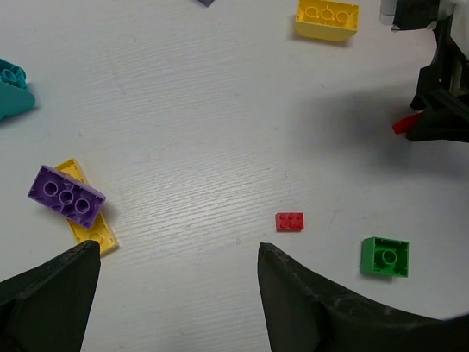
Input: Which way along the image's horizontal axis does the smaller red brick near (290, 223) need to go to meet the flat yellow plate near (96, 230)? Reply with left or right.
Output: left
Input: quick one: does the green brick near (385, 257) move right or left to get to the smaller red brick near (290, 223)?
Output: left
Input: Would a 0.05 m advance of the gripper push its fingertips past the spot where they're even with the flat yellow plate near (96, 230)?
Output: no
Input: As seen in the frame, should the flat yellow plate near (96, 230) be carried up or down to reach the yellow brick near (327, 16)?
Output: up
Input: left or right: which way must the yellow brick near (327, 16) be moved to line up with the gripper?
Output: left
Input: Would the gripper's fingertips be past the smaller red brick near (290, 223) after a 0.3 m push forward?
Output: yes
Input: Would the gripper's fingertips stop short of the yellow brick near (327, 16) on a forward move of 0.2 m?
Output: yes
